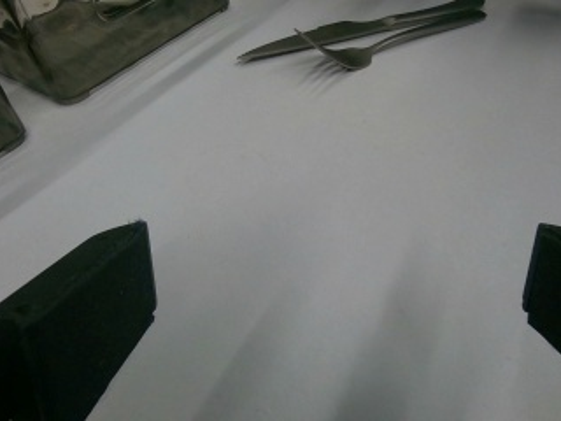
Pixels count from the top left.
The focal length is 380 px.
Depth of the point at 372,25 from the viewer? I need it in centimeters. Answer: 27.6 cm
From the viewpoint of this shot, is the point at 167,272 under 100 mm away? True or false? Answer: false
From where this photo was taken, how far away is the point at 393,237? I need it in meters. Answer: 0.165 m
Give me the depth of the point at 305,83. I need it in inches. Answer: 9.1 in
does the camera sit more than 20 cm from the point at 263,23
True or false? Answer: true
